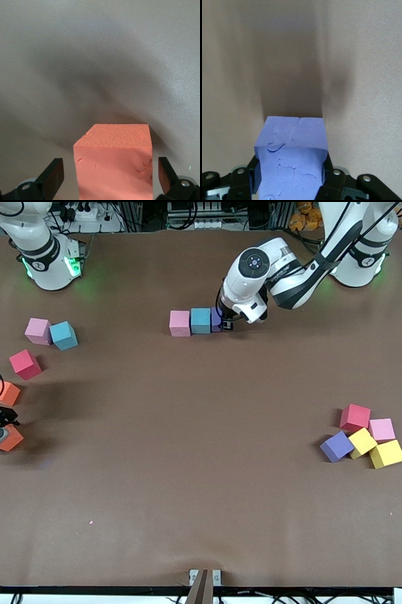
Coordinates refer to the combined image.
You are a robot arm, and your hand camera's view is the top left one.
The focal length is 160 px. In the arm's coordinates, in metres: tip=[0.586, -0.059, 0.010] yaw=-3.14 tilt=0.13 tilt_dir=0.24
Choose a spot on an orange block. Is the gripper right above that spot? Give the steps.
Orange block: pixel (113, 164)
Where the gripper would land: (111, 159)
Offset right in the picture ~ 0.010 m
Offset up in the picture ~ 0.023 m (measured parallel to the ground, though from here the point appears below the landing spot)
Picture right, in the arm's axes = (cos(yaw), sin(yaw)) = (cos(-3.14), sin(-3.14)) = (-1.000, -0.002)
Picture up, in the arm's axes = (-sin(yaw), cos(yaw)) = (0.002, -1.000)
Move = offset right * picture right + offset up * picture up = 0.010 * (-1.000, -0.002) + 0.023 * (0.002, -1.000) = (-0.010, -0.023) m
New position = tip + move = (0.586, -0.059) + (-0.010, -0.023) = (0.576, -0.082) m
Length of the move = sqrt((-0.010)**2 + (-0.023)**2) = 0.025 m
Lined up (within 0.02 m)? 0.025 >= 0.02, so no
